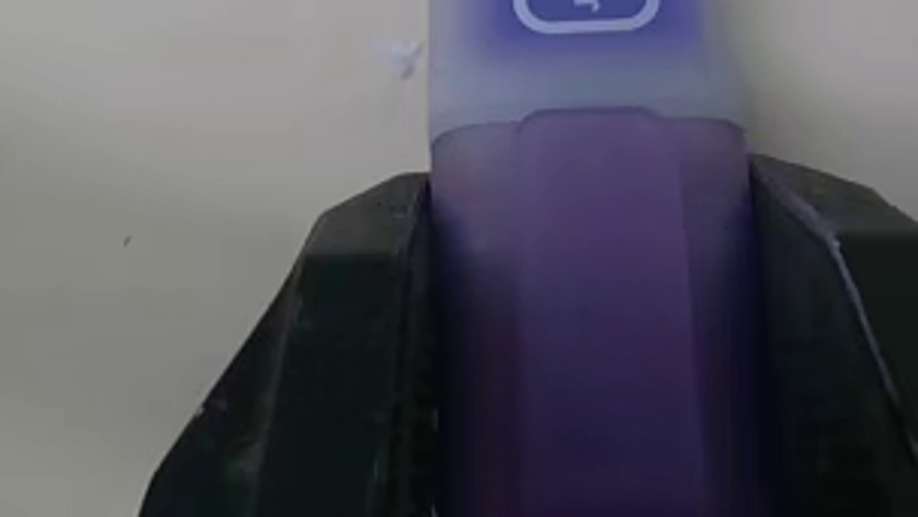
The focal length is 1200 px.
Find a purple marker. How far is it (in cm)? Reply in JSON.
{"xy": [590, 158], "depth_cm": 8.9}
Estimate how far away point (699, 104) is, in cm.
9.6
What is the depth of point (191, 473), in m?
0.064
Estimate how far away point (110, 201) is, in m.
0.112
